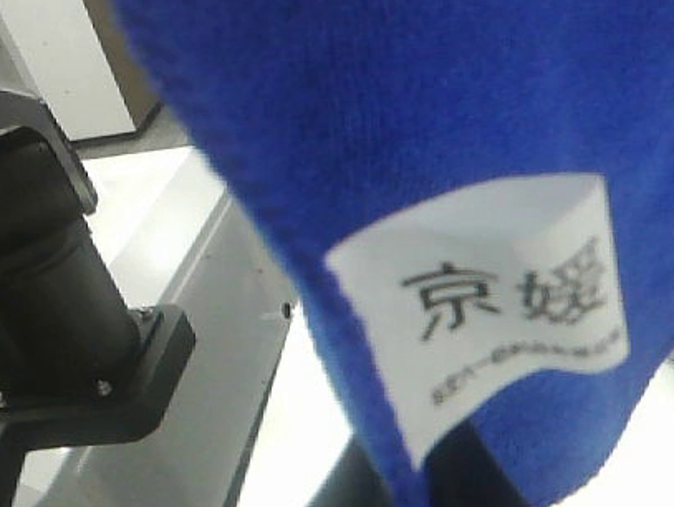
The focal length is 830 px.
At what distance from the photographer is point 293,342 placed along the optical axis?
55.9cm

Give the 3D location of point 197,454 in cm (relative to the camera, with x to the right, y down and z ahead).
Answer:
(-18.6, 27.2, 114.7)

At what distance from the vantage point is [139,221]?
1.219m

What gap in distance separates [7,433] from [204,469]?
687mm

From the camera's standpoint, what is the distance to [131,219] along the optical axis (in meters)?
1.230

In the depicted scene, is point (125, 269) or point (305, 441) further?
point (125, 269)

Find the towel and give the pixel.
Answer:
(540,40)

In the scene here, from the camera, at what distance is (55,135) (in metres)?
0.451

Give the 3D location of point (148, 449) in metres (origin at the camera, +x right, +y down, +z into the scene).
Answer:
(-0.226, 0.237, 1.030)

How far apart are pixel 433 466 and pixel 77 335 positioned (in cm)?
42.3

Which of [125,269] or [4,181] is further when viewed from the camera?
[125,269]

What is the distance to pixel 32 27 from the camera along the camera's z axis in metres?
2.363

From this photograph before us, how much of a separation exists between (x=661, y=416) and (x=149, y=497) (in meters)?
0.739

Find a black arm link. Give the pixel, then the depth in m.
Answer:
(25,257), 0.451 m

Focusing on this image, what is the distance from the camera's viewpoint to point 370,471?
0.306 feet

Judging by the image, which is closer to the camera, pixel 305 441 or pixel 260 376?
pixel 305 441

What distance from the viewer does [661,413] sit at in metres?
0.431

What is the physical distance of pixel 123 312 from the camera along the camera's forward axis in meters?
0.517

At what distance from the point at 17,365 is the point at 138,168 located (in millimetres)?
917
